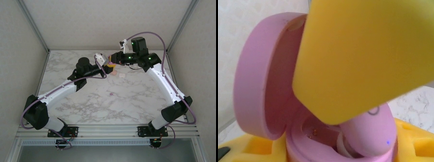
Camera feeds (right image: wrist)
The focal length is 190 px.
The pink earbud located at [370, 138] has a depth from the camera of 52 millimeters.
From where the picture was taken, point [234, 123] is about 544 millimeters away.
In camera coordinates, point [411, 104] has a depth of 539 millimeters.
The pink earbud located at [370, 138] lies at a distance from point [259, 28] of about 42 millimeters.
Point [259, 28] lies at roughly 50 millimeters from the camera.
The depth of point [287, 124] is 69 millimeters.
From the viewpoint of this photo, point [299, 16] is 62 millimeters away.
